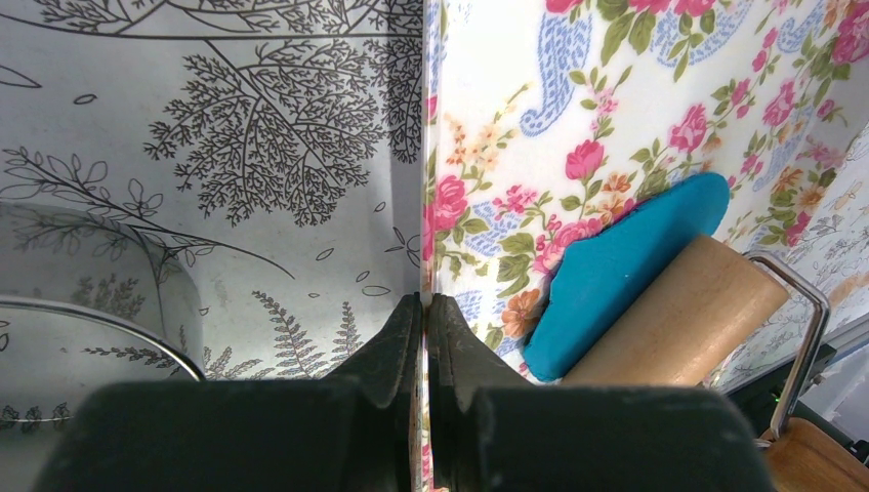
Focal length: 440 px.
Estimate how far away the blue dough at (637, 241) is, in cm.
18.0
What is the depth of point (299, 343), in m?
0.143
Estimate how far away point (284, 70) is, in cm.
9.9
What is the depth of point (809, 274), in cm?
30.9
